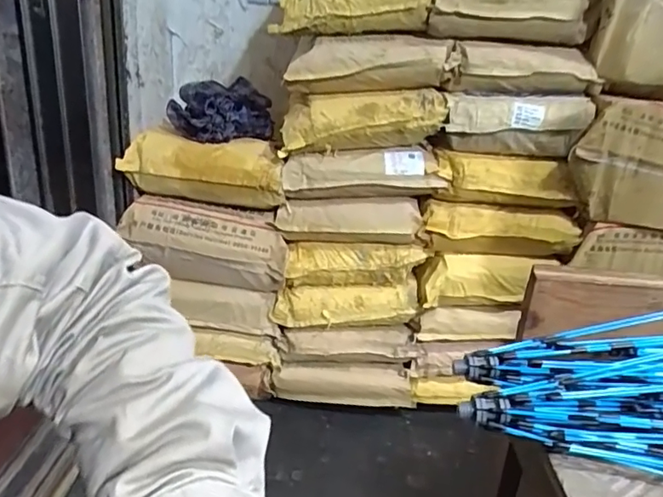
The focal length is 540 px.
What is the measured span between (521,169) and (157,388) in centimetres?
131.5

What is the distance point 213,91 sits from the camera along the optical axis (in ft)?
4.570

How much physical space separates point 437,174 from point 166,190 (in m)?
0.704

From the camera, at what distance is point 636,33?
122.3 centimetres

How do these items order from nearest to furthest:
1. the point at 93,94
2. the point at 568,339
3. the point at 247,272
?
1. the point at 568,339
2. the point at 93,94
3. the point at 247,272

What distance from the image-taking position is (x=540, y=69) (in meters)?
1.308

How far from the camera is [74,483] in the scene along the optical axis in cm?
120.6

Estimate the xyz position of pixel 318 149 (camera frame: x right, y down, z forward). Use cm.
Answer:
(-3.2, -24.9, 134.3)

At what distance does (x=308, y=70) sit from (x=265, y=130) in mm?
302

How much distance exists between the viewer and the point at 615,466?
39.6cm

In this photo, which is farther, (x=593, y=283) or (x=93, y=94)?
(x=93, y=94)

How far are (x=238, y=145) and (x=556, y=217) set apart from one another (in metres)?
0.850

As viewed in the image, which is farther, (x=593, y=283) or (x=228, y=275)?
(x=228, y=275)

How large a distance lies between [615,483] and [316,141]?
1.053 metres

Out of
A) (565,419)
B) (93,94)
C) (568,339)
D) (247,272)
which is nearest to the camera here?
(565,419)

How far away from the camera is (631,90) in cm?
135.3

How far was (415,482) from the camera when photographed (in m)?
1.341

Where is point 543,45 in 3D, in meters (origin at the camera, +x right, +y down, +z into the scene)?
(0.525, -0.503, 1.326)

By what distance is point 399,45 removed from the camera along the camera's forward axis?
130.6 cm

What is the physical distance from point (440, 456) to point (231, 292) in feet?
2.340

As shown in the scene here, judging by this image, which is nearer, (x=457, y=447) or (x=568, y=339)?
(x=568, y=339)

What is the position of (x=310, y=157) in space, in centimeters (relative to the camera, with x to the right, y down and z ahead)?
(-5.5, -23.3, 137.5)

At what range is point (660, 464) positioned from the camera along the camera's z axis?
395 mm
